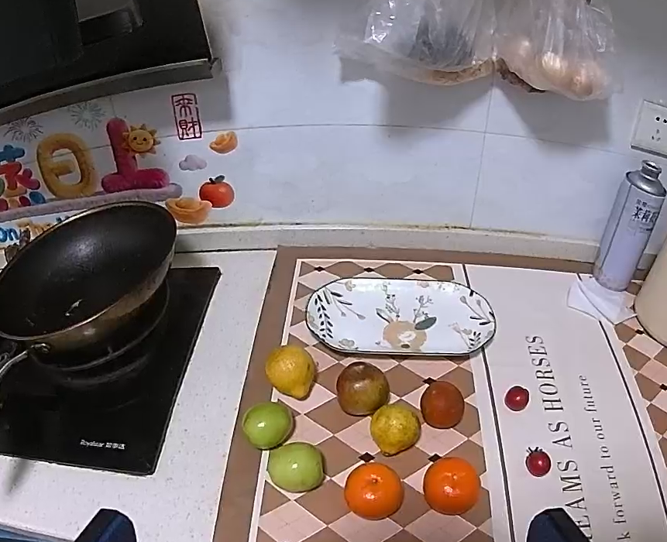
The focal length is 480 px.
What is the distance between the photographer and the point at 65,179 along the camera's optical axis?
0.783 metres

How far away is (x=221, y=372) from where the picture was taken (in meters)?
0.631

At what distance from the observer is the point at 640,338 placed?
0.670m

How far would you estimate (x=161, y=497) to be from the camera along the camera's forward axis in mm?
479

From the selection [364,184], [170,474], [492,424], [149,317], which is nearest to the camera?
[170,474]

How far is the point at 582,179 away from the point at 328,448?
0.622 m

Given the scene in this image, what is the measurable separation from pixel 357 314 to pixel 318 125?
30.4 cm

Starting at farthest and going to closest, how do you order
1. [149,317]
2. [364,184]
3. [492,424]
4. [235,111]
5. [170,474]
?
1. [364,184]
2. [235,111]
3. [149,317]
4. [492,424]
5. [170,474]

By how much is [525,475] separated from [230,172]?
0.642 metres

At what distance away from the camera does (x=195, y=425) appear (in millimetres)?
561

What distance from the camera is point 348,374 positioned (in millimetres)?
557

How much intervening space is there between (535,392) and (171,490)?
1.606 ft

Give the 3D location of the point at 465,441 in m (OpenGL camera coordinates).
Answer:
(0.162, -0.203, -0.534)

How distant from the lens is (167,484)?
0.494 meters

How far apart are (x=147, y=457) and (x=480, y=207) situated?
0.657 metres

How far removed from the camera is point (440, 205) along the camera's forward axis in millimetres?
807

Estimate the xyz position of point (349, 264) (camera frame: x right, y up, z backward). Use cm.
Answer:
(2.8, 1.2, -81.8)

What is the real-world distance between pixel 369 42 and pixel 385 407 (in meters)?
0.427

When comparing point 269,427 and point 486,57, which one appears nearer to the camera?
point 269,427

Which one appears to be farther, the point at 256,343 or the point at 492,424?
the point at 256,343

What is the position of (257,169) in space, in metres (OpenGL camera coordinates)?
(-0.125, 0.174, -0.779)

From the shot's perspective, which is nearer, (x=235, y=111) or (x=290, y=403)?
(x=290, y=403)

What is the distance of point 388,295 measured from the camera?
0.733 metres
